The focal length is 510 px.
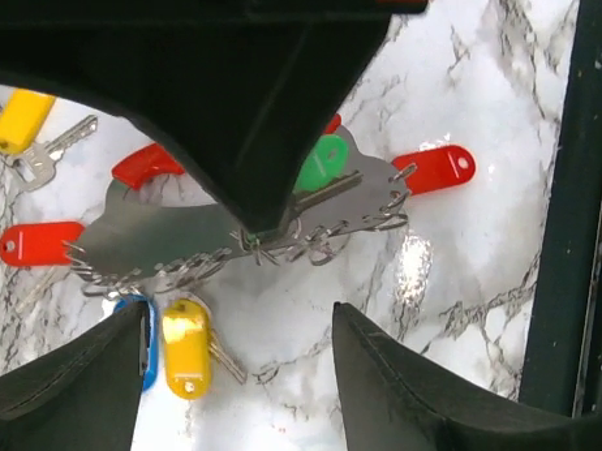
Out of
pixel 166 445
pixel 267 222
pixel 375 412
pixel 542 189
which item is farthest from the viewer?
pixel 542 189

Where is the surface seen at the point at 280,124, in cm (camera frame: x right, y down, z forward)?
(-0.6, -2.7, 13.6)

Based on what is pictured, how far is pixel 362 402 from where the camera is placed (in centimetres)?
11.0

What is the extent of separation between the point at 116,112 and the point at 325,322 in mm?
180

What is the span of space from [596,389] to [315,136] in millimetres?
213

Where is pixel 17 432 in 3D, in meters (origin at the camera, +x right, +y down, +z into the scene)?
(-0.039, 0.029, 0.066)

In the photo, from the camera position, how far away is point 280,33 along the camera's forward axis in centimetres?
11.2

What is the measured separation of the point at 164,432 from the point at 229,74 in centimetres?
18.9

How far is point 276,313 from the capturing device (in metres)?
0.25

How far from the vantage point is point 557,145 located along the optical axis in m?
0.28

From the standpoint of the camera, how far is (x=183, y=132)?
0.12 metres

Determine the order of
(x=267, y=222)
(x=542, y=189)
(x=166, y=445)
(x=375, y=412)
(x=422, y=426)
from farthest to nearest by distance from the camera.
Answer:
(x=542, y=189), (x=166, y=445), (x=267, y=222), (x=375, y=412), (x=422, y=426)

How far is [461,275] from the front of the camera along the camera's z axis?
0.26 metres

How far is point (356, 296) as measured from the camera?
10.17 inches

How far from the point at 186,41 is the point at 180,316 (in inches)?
6.35

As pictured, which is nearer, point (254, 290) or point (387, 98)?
point (254, 290)

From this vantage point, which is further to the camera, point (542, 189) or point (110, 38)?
point (542, 189)

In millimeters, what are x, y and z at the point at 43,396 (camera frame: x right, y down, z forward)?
(-41, 28, 78)

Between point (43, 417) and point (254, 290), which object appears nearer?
point (43, 417)

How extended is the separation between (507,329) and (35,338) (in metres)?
0.24

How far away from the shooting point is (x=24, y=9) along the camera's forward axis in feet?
0.23

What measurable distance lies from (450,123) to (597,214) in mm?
91

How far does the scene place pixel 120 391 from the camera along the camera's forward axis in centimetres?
11.5
